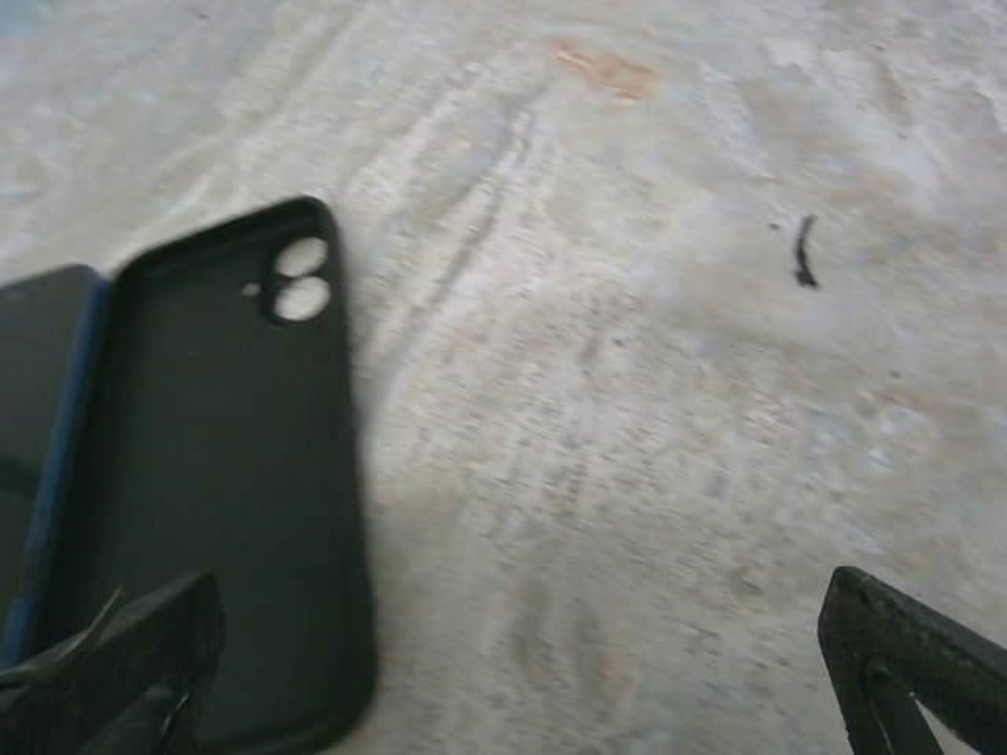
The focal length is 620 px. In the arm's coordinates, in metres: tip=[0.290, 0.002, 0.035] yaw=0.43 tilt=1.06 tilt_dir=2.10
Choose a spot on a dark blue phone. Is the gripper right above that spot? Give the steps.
Dark blue phone: at (40, 409)
Spot straight below the gripper: (547, 641)
Offset right in the image ≈ -0.133 m
Offset up in the image ≈ 0.059 m
Image right, in the arm's axes = (cos(yaw), sin(yaw)) = (cos(0.43), sin(0.43)) = (0.909, 0.417)
Image up, in the arm's axes = (-sin(yaw), cos(yaw)) = (-0.417, 0.909)
Move = offset right × image right + offset up × image up = -0.133 × (0.909, 0.417) + 0.059 × (-0.417, 0.909) = (-0.145, -0.002) m
Goal = tip + move = (0.290, 0.002) + (-0.145, -0.002) = (0.145, 0.000) m
Length of the move = √((-0.145)² + (-0.002)²) = 0.145 m
Lined up (within 0.02 m)? 0.145 ≥ 0.02, so no
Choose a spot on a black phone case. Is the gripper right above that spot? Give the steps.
Black phone case: at (221, 488)
Spot straight below the gripper: (547, 641)
Offset right in the image ≈ -0.080 m
Offset up in the image ≈ 0.038 m
Image right, in the arm's axes = (cos(yaw), sin(yaw)) = (cos(0.43), sin(0.43)) = (0.909, 0.417)
Image up, in the arm's axes = (-sin(yaw), cos(yaw)) = (-0.417, 0.909)
Move = offset right × image right + offset up × image up = -0.080 × (0.909, 0.417) + 0.038 × (-0.417, 0.909) = (-0.089, 0.001) m
Goal = tip + move = (0.290, 0.002) + (-0.089, 0.001) = (0.201, 0.003) m
Length of the move = √((-0.089)² + 0.001²) = 0.089 m
Lined up (within 0.02 m)? 0.089 ≥ 0.02, so no
